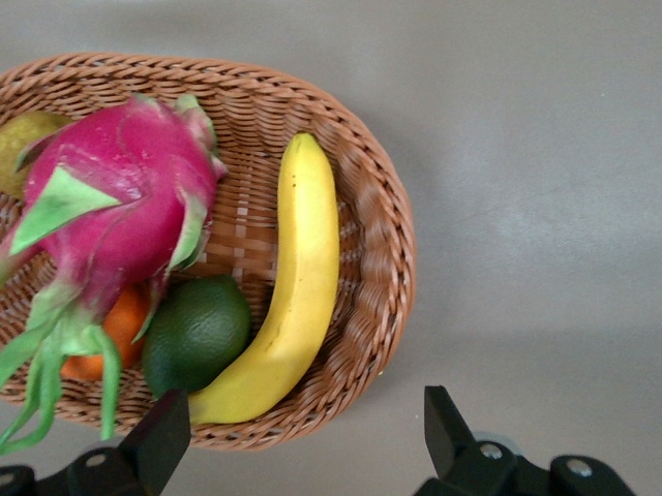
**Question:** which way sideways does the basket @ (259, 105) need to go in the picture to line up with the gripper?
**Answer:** right

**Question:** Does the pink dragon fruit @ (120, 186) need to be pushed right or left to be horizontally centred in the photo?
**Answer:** right

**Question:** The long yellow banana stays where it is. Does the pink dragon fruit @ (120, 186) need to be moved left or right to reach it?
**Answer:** right

